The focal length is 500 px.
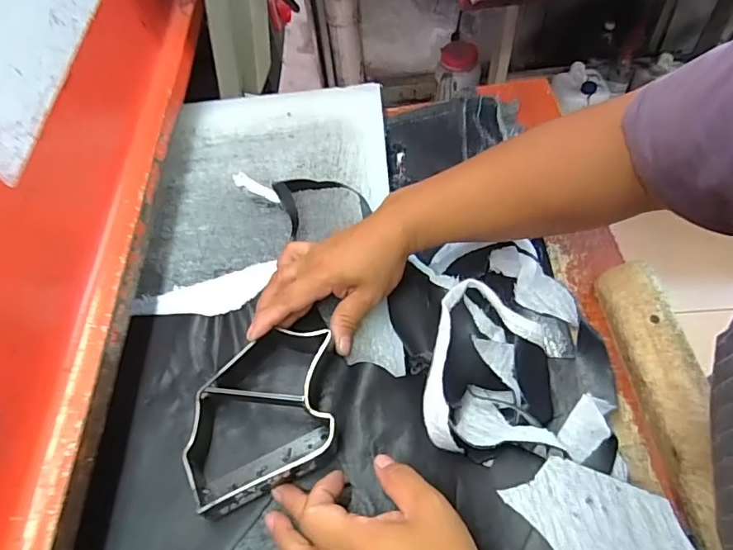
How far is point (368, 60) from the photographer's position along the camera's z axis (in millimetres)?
2047

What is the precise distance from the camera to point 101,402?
367 millimetres

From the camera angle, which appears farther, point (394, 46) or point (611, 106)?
point (394, 46)

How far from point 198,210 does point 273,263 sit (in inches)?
4.67

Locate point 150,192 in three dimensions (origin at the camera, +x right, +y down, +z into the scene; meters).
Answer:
(-0.203, -0.078, 0.472)

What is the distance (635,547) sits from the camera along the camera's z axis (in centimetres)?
32.6

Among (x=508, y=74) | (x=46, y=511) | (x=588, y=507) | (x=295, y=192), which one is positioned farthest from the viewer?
(x=508, y=74)

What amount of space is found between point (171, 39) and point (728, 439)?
0.633 meters

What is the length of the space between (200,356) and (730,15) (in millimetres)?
1964

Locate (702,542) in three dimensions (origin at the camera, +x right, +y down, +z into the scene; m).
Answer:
(0.221, 0.176, 0.331)

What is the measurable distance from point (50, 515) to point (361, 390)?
0.714 feet

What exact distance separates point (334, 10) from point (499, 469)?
174.5 cm

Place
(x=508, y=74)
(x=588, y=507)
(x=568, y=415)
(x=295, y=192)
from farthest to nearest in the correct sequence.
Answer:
(x=508, y=74) > (x=295, y=192) > (x=568, y=415) > (x=588, y=507)

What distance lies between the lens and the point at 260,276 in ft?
1.569

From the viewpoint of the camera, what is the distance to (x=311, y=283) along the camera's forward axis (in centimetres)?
40.4

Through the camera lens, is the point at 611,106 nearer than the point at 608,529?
No

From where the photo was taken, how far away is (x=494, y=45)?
6.620 feet

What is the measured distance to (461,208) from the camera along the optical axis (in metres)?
0.412

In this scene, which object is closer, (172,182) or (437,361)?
(437,361)

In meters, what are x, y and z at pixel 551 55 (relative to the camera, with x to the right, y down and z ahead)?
(0.711, -0.841, 1.933)

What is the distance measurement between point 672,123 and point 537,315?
192mm

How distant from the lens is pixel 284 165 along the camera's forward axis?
0.566 m

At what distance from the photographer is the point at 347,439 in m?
0.385
